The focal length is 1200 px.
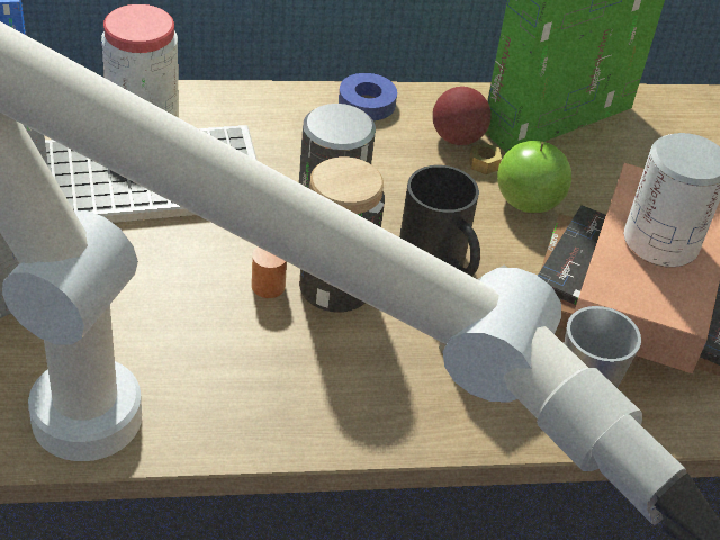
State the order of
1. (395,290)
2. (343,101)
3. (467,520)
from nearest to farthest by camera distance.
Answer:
(395,290)
(343,101)
(467,520)

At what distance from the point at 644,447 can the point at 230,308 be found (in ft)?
1.56

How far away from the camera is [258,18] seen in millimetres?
1707

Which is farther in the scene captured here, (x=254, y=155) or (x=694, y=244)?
(x=254, y=155)

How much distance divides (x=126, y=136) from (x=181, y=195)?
0.187 ft

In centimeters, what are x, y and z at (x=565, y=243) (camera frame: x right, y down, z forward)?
(21.0, -2.7, 123.3)

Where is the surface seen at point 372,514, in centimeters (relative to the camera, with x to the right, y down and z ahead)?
(2.2, 42.1, 207.4)

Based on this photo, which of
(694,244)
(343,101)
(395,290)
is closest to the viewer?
(395,290)

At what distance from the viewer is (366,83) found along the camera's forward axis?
4.684ft

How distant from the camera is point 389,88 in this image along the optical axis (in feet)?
4.66

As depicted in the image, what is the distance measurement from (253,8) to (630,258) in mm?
766

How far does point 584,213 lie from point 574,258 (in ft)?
0.24

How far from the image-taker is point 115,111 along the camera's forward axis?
835 mm

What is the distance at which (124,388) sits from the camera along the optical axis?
1046 millimetres

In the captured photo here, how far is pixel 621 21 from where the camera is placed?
1.34 meters

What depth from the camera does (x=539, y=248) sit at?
1274 mm

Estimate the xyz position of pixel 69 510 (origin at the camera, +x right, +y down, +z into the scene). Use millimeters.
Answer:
(-489, 404, 2027)

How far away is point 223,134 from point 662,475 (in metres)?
0.69

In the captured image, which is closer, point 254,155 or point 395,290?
point 395,290

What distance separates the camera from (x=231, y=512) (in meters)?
2.05

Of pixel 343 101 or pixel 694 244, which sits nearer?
pixel 694 244

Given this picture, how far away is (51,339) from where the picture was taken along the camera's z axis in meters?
0.93

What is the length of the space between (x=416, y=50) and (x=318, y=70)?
147 mm
